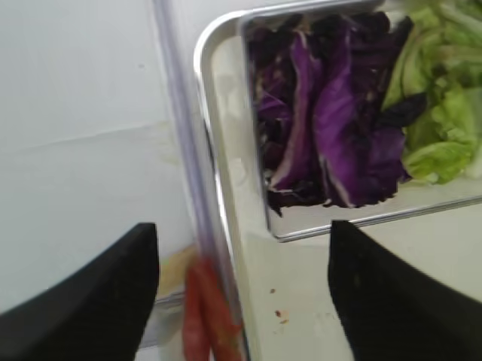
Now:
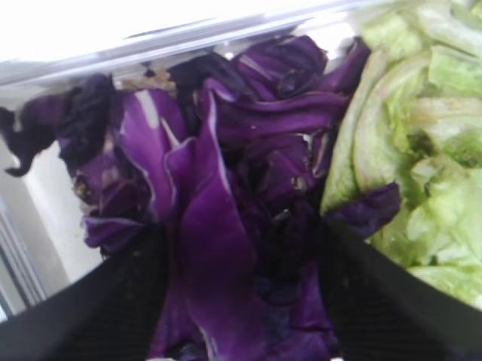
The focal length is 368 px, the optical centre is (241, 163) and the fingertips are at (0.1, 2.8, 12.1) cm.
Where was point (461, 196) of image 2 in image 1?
[460, 100]
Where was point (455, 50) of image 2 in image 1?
[458, 24]
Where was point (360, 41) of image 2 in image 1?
[408, 18]
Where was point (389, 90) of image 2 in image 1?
[423, 42]
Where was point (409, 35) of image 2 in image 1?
[433, 17]
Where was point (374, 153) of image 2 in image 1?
[413, 77]
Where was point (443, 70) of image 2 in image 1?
[452, 33]
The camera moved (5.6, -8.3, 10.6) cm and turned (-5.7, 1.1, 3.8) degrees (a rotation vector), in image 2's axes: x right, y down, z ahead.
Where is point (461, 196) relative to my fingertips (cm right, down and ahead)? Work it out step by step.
Match in image 1: (460, 100)
Lens distortion: small
Without the rotation = (460, 100) rotated by (5.7, -1.1, -3.8) degrees = (450, 48)
Shift in y = 48 - 196 = -148 px
Pixels from centre = 48 - 163 = -115 px
Depth = (focal length * move down - pixels from centre * move ahead) / shift = (368 * (-8.3) - (-115) * 10.6) / (-148) = (-3054.4 - (-1219)) / (-148) = -1835.4 / (-148) = 12.4 cm
Right of the camera = (x - centre x) * depth / focal length = (461 - 241) * 12.4 / 368 = 7.4 cm
Down from the camera = (y - centre y) * depth / focal length = (196 - 163) * 12.4 / 368 = 1.1 cm
From the fingertips = (right, down, depth) - fingertips = (7.4, 1.1, 12.4) - (0.1, 2.8, 12.1) = (7.3, -1.7, 0.3) cm
Would closing now pinch that exact spot? no
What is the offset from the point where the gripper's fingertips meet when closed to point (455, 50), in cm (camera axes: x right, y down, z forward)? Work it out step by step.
Match in image 1: (458, 24)
Lens distortion: small
Without the rotation = (458, 24) rotated by (5.7, -1.1, -3.8) degrees = (447, -32)
Shift in y = -32 - 50 = -82 px
Pixels from centre = -32 - 163 = -195 px
Depth = (focal length * move down - pixels from centre * move ahead) / shift = (368 * (-8.3) - (-195) * 10.6) / (-82) = (-3054.4 - (-2067)) / (-82) = -987.4 / (-82) = 12.0 cm
Right of the camera = (x - centre x) * depth / focal length = (455 - 241) * 12.0 / 368 = 7.0 cm
Down from the camera = (y - centre y) * depth / focal length = (50 - 163) * 12.0 / 368 = -3.7 cm
From the fingertips = (right, down, depth) - fingertips = (7.0, -3.7, 12.0) - (0.1, 2.8, 12.1) = (6.9, -6.5, -0.1) cm
Would closing now pinch that exact spot? no
